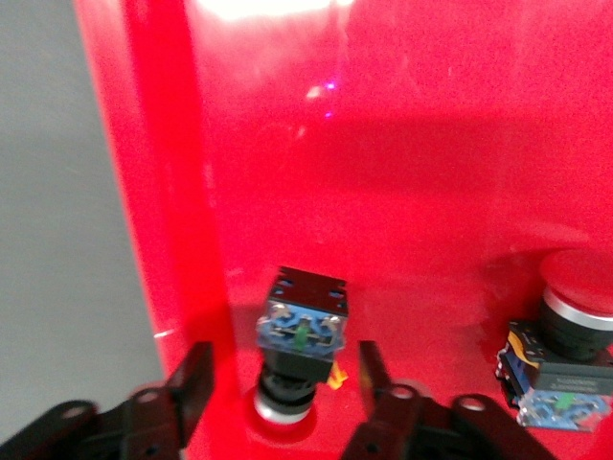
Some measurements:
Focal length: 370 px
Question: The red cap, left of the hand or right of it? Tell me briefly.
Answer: Hmm, right.

